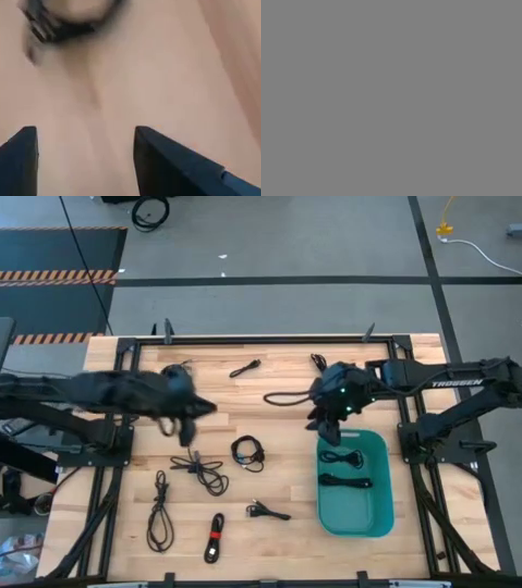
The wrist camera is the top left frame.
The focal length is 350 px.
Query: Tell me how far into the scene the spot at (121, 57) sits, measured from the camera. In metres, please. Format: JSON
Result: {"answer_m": 0.327}
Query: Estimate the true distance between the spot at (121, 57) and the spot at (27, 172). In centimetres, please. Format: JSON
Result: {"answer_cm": 25.8}
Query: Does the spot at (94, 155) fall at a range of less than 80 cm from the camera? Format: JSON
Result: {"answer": true}
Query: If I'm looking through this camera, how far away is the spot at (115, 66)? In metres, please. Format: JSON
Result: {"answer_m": 0.326}
